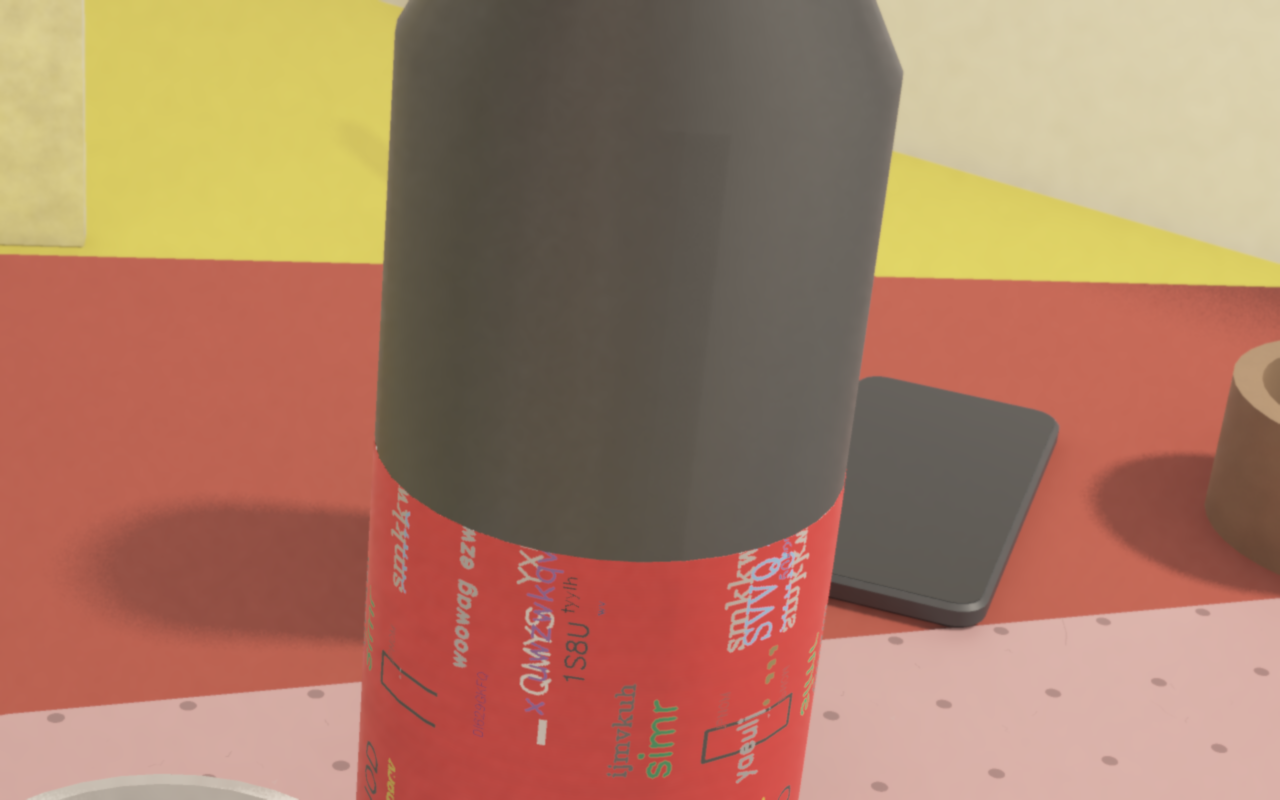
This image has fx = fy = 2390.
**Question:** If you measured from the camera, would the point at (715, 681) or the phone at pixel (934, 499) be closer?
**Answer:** point at (715, 681)

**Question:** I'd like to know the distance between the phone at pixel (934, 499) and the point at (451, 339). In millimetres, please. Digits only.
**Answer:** 383

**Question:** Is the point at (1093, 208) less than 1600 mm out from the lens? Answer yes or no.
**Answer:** no

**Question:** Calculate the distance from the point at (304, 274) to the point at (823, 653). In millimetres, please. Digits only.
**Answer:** 303

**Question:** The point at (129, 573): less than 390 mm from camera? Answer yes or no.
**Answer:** no

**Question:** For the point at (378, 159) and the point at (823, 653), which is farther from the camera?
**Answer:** point at (378, 159)

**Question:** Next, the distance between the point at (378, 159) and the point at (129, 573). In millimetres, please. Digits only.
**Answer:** 3039

